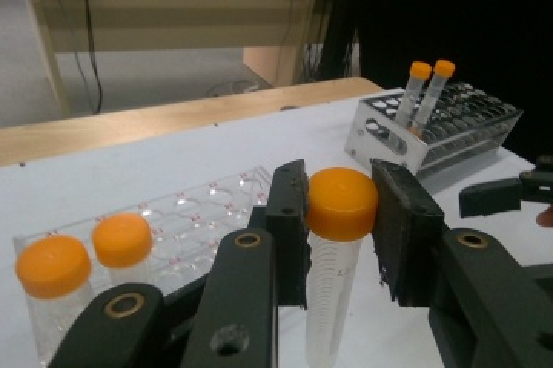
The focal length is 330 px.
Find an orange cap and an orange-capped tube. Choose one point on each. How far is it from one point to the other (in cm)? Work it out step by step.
Orange cap: pixel (54, 264), depth ≈ 11.5 cm
Orange-capped tube: pixel (343, 198), depth ≈ 9.4 cm
Difference across the image ≈ 10.1 cm
Depth difference = 11.5 − 9.4 = 2.1 cm
Straight-line distance = √(difference across the image² + depth difference²) = √(10.1² + 2.1²) = 10.3 cm
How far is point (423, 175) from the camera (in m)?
0.39
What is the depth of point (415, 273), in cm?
7.9
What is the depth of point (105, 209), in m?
0.29
